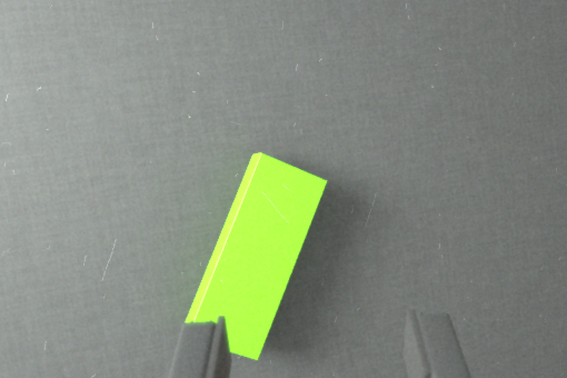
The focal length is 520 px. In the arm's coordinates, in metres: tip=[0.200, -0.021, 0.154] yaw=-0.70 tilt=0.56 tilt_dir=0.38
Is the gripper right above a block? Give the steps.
Block: pixel (257, 251)
Going straight down, the gripper lands at: (206, 224)
Gap right in the picture ≈ 0.028 m
Gap up in the picture ≈ -0.017 m
Picture right, in the arm's axes = (cos(yaw), sin(yaw)) = (cos(-0.70), sin(-0.70)) = (0.765, -0.644)
Picture up, in the arm's axes = (-sin(yaw), cos(yaw)) = (0.644, 0.765)
Move = gap right * picture right + gap up * picture up = 0.028 * (0.765, -0.644) + (-0.017) * (0.644, 0.765) = (0.010, -0.031) m
Target = tip + move = (0.200, -0.021) + (0.010, -0.031) = (0.210, -0.052) m
Length of the move = sqrt(0.010^2 + (-0.031)^2) = 0.033 m
Lined up (within 0.02 m)? 0.033 >= 0.02, so no
